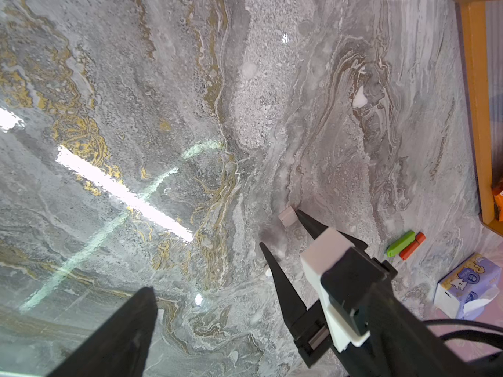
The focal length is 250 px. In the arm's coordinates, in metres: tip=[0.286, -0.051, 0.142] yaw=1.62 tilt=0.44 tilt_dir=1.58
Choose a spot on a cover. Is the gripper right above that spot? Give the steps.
Cover: at (286, 216)
Where the gripper would land: (192, 152)
Gap right in the picture ≈ 0.091 m
Gap up in the picture ≈ -0.094 m
Picture right, in the arm's axes = (cos(yaw), sin(yaw)) = (cos(1.62), sin(1.62)) = (-0.049, 0.999)
Picture up, in the arm's axes = (-sin(yaw), cos(yaw)) = (-0.999, -0.049)
Move = gap right × picture right + gap up × picture up = 0.091 × (-0.049, 0.999) + (-0.094) × (-0.999, -0.049) = (0.089, 0.096) m
Target = tip + move = (0.286, -0.051) + (0.089, 0.096) = (0.375, 0.045) m
Distance to move = √(0.089² + 0.096²) = 0.131 m
Lined up (within 0.02 m)? 0.131 ≥ 0.02, so no
